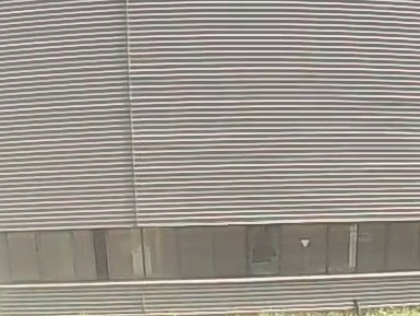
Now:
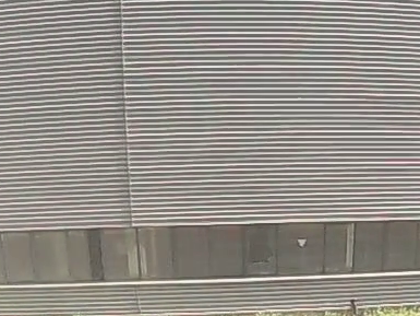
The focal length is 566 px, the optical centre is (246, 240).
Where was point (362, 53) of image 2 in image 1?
[360, 57]
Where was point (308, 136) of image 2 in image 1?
[312, 130]
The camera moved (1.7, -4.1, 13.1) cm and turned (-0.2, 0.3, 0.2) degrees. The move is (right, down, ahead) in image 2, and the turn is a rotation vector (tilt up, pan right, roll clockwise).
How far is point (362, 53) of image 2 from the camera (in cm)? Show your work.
Same point in image 1: (360, 57)
Lens distortion: too large to triangulate
Depth ~ 91.1 cm
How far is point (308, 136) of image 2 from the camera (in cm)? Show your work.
Same point in image 1: (312, 130)
Lens distortion: small
With the camera's turn undone = (312, 130) rotated by (0.2, -0.3, -0.2) degrees = (309, 128)
Parallax in y = 128 - 136 = -8 px, too small to triangulate
Depth ~ 94.7 cm
